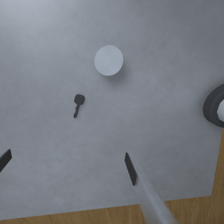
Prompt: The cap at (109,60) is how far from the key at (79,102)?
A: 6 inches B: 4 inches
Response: B

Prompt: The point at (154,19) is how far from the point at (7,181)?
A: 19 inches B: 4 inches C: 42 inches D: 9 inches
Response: A

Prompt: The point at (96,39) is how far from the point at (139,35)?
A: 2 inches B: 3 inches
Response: B

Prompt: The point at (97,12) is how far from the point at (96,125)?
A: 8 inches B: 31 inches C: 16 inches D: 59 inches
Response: A

